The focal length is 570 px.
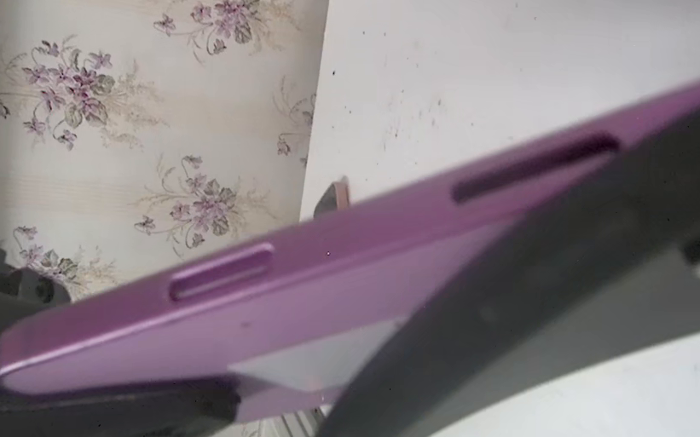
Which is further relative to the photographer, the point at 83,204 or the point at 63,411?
the point at 83,204

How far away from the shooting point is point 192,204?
73.0 centimetres

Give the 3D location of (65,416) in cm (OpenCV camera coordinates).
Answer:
(-5.0, 3.2, 9.8)

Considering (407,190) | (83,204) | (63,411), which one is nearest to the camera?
(407,190)

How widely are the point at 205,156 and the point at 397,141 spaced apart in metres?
0.332

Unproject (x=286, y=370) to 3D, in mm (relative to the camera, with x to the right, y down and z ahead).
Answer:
(-11, 24, 97)

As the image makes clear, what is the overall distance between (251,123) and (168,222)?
0.528 ft

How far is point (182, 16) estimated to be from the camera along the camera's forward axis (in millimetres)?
681

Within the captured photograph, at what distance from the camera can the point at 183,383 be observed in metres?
0.099

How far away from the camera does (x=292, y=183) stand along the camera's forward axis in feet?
2.526

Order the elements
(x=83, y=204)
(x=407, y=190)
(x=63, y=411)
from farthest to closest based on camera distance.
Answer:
(x=83, y=204) > (x=63, y=411) > (x=407, y=190)

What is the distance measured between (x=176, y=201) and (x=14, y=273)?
571mm

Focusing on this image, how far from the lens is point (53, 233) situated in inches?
26.72

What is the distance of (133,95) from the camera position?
67.9cm

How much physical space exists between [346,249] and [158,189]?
68.9 centimetres

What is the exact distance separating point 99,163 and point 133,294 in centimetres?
66.6

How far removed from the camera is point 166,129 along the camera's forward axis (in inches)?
27.58

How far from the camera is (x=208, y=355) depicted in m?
0.089

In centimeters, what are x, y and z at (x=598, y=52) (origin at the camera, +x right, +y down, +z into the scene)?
(12.0, -7.7, 28.9)

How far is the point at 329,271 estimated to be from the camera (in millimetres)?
70

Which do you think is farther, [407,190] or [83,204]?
[83,204]
